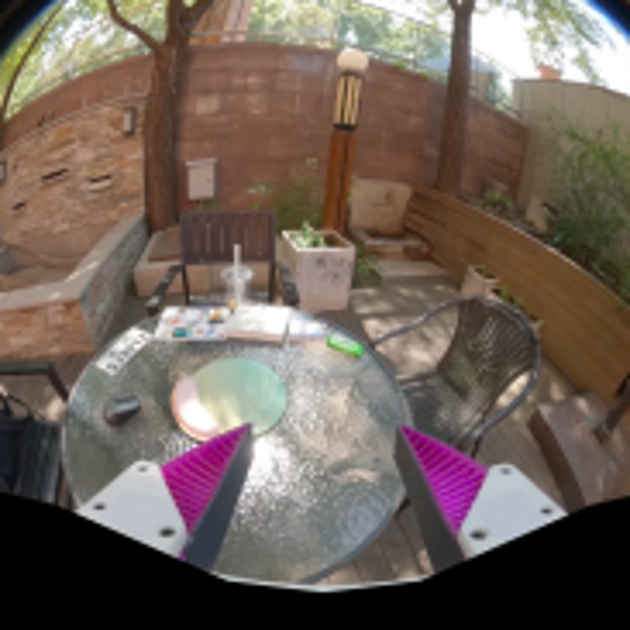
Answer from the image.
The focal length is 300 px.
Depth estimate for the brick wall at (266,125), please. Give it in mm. I'd say 2921 mm.
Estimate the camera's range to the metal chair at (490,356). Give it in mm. I'd estimate 1007 mm.
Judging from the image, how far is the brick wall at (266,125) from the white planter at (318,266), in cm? About 212.1 cm, straight-line.
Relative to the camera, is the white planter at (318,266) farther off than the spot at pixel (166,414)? Yep.
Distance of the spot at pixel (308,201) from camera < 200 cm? Nope.
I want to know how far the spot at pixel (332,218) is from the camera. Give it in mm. Close to 2456 mm.
